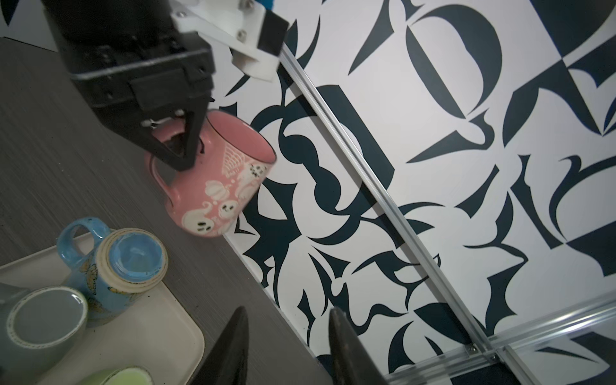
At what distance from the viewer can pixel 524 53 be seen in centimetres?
41.3

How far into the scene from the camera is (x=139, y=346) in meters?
0.324

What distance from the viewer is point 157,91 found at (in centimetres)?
11.5

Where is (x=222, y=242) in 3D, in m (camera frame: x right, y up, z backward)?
(-0.200, -0.120, -0.581)

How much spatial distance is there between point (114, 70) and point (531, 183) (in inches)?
26.70

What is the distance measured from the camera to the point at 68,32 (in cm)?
10.0

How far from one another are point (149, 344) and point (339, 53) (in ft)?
2.025

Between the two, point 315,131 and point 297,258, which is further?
point 297,258

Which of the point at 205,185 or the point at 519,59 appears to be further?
the point at 519,59

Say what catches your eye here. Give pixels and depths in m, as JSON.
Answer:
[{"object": "mug", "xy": [217, 186], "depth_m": 0.209}]

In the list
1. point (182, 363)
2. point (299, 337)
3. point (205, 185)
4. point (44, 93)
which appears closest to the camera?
point (205, 185)

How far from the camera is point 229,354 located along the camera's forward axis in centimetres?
7.7

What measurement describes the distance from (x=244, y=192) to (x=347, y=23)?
0.444 m

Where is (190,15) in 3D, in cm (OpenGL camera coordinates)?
(-6.4, 10.1, -13.1)

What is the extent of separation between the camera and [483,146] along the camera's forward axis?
0.456m

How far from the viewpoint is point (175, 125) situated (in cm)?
16.9

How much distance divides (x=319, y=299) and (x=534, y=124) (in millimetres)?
619

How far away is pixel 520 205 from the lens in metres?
0.464
